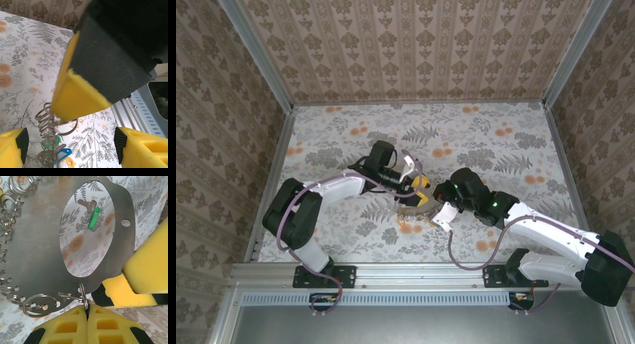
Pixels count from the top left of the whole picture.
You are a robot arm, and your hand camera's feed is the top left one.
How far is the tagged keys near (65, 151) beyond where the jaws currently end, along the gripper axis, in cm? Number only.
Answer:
8.8
